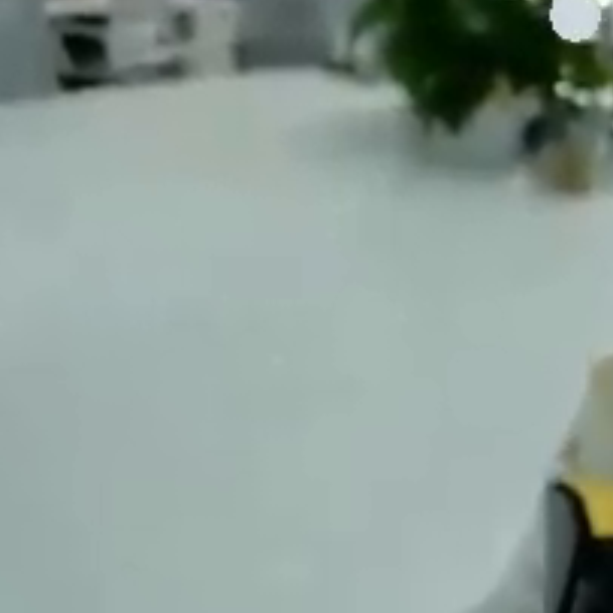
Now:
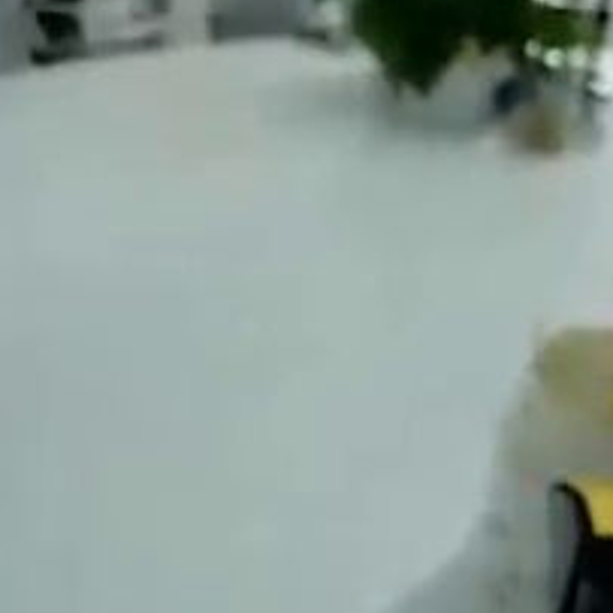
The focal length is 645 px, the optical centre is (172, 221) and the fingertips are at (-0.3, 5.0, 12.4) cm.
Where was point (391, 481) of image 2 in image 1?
[428, 524]
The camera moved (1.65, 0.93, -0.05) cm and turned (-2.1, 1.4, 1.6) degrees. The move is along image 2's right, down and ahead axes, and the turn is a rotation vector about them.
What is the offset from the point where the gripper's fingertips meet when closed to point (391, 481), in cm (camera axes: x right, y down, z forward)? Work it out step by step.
Same point in image 1: (428, 524)
Lens distortion: too large to triangulate
Estimated depth ≈ 29.3 cm
Right of the camera ≈ 11.0 cm
Down from the camera ≈ 13.1 cm
Offset = (right, down, depth) − fingertips = (11.0, 13.1, 29.3) − (-0.3, 5.0, 12.4) = (11.3, 8.1, 16.9) cm
Between the fingers? no
